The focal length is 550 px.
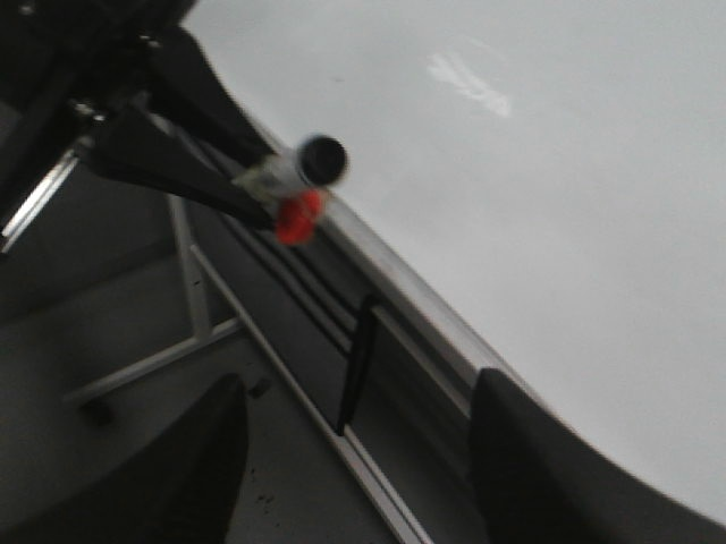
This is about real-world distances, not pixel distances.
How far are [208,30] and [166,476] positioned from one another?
0.531m

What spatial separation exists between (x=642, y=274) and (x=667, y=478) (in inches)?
4.23

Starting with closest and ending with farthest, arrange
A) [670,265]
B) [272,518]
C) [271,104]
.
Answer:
1. [670,265]
2. [271,104]
3. [272,518]

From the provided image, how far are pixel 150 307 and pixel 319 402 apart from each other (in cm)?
72.4

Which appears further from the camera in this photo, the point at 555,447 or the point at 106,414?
the point at 106,414

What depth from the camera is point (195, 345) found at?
3.895 feet

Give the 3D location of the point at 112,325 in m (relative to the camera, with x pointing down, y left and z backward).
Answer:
(0.148, 0.573, -1.259)

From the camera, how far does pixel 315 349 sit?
655 mm

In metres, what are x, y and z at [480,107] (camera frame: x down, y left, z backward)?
(-0.100, -0.074, -0.364)

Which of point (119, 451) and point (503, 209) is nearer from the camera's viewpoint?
point (503, 209)

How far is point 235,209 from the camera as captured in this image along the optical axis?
0.724ft

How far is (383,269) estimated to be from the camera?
15.79 inches

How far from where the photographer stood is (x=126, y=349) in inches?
48.26

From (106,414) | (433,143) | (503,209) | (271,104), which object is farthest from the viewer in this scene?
(106,414)

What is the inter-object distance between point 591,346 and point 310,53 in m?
0.309

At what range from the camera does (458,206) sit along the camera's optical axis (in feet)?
1.217

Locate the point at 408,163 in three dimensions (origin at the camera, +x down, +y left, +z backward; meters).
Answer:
(-0.069, -0.029, -0.396)

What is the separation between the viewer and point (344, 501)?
1.062 metres

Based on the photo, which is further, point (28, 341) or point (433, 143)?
point (28, 341)

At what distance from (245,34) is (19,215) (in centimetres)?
35.3

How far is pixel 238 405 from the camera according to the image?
0.096m

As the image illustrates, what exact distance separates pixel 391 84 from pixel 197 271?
68.5cm

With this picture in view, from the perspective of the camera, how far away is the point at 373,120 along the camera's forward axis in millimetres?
415
